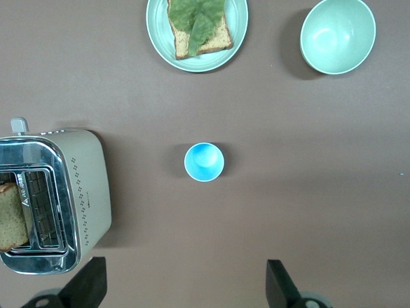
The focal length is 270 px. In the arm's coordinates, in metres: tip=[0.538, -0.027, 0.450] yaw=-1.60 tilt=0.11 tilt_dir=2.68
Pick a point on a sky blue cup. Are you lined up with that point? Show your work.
Sky blue cup: pixel (204, 161)
Going straight down, the gripper lands at: (208, 162)
Offset right in the picture ≈ -0.009 m
Offset up in the picture ≈ 0.002 m
Picture right, in the arm's axes = (cos(yaw), sin(yaw)) = (cos(-1.60), sin(-1.60)) = (-0.029, -1.000)
Picture up, in the arm's axes = (-sin(yaw), cos(yaw)) = (1.000, -0.029)
Move = offset right × picture right + offset up × picture up = -0.009 × (-0.029, -1.000) + 0.002 × (1.000, -0.029) = (0.002, 0.009) m
Goal = tip + move = (0.538, -0.027) + (0.002, 0.009) = (0.540, -0.018) m
Length of the move = √(0.002² + 0.009²) = 0.009 m
Lined up (within 0.02 m)? 0.009 < 0.02, so yes
